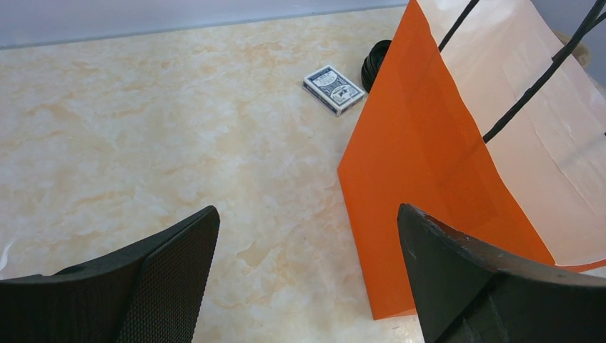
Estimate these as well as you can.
Q1. Compute the norm of the vector from the spot at pixel x=251, y=291 to the spot at pixel x=417, y=153.
(A) 9.2 cm
(B) 42.3 cm
(C) 15.3 cm
(D) 25.5 cm
A1. D

Q2. Compute the norm of the vector from the spot at pixel x=143, y=180 to the spot at pixel x=431, y=150.
(A) 20.0 cm
(B) 37.6 cm
A2. B

Q3. Compute the norm of the vector from the spot at pixel x=401, y=133 to the spot at pixel x=373, y=213.
(A) 20.1 cm
(B) 11.0 cm
A3. B

Q4. Compare the spot at pixel x=431, y=150 with the spot at pixel x=373, y=213: which one is closer to the camera?
(A) the spot at pixel x=431, y=150
(B) the spot at pixel x=373, y=213
A4. A

Q5. Of the spot at pixel x=251, y=291 and the spot at pixel x=401, y=133, which sits deeper in the scene?
(A) the spot at pixel x=401, y=133
(B) the spot at pixel x=251, y=291
A5. B

